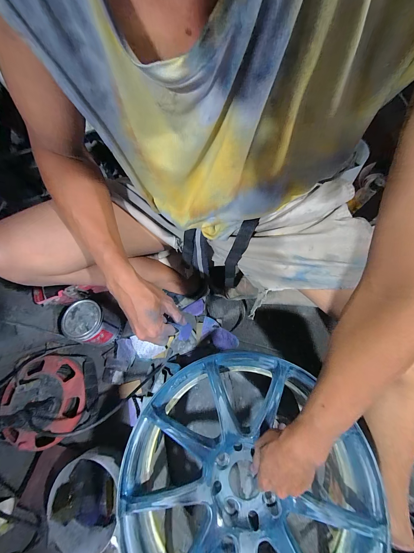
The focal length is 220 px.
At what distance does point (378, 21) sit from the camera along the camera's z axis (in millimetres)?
132

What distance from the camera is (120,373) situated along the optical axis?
1.964 ft

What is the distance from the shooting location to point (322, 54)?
0.487ft

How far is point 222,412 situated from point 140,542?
0.777 feet

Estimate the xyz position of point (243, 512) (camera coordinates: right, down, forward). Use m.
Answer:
(0.063, 0.409, 0.375)

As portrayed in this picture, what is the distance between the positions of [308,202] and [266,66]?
0.805ft

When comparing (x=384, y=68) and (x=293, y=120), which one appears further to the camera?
(x=293, y=120)

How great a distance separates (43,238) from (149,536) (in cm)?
53.4

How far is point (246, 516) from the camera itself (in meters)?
0.37

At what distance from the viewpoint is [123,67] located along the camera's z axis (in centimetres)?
18.4

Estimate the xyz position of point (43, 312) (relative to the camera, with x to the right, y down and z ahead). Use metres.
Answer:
(-0.437, 0.096, 0.576)

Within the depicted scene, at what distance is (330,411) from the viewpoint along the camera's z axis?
0.25m

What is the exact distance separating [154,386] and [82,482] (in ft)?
0.82

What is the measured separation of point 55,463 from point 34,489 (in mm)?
51

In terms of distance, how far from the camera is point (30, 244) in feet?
1.12

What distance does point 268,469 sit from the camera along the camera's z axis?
30.6 cm

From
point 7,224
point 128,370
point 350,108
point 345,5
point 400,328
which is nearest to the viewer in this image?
point 345,5

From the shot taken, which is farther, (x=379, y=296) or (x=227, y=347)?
(x=227, y=347)

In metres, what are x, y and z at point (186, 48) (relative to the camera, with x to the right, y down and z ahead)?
(-0.017, -0.189, 0.179)

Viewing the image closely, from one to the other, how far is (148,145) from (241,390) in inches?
22.95

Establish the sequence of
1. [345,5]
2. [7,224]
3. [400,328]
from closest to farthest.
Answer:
[345,5] → [400,328] → [7,224]

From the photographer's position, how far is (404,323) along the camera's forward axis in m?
0.20

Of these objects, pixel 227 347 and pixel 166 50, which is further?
pixel 227 347
